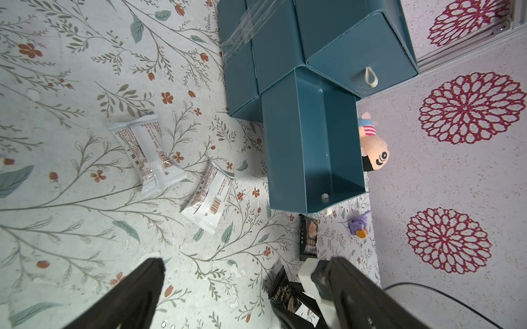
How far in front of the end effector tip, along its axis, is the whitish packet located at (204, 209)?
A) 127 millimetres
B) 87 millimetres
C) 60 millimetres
A
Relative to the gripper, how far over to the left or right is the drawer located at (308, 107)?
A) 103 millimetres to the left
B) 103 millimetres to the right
B
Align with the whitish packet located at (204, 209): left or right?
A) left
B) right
A
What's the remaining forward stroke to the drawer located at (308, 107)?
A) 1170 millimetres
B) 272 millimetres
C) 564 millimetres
B
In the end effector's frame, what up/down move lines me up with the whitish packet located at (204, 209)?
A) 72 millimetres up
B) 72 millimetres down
B
